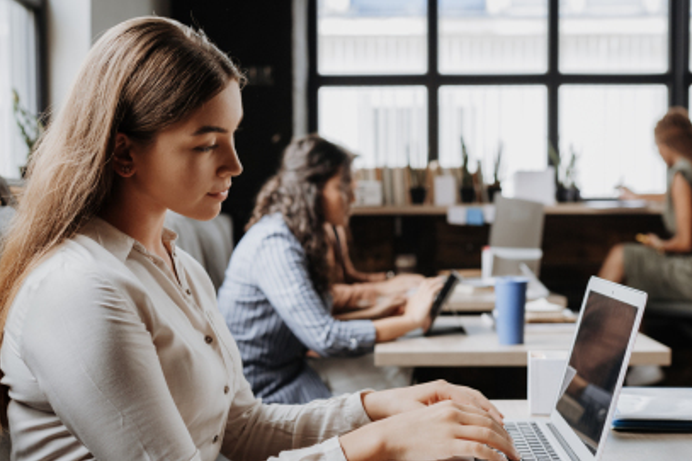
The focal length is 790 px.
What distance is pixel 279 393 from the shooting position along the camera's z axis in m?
2.24

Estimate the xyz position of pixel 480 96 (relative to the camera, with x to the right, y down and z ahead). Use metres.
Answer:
(0.90, -0.90, 5.29)

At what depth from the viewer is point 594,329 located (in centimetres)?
109

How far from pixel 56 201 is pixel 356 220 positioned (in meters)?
3.55

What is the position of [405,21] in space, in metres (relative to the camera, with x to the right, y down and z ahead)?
(0.40, -1.39, 5.29)

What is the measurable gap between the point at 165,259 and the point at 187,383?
0.84 feet

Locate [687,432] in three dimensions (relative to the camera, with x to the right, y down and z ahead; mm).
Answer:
(510, 302, 1149)

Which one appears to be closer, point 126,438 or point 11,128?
point 126,438

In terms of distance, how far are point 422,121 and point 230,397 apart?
4.32 meters

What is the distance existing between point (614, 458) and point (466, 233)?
138 inches

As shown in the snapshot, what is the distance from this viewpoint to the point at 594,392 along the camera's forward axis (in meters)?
1.01

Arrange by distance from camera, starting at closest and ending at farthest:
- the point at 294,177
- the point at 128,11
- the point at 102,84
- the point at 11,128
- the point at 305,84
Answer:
1. the point at 102,84
2. the point at 294,177
3. the point at 11,128
4. the point at 128,11
5. the point at 305,84

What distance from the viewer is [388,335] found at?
82.4 inches

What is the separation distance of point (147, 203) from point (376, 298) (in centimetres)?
208

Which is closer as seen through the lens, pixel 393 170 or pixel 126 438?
pixel 126 438

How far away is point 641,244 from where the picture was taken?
4309 millimetres

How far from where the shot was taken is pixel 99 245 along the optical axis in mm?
1029

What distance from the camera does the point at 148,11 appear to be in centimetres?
431

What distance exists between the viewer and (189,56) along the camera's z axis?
1063mm

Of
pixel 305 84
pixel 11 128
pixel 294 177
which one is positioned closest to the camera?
pixel 294 177

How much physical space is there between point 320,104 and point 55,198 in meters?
4.34

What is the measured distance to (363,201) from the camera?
4520 millimetres

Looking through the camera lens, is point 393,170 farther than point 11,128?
Yes
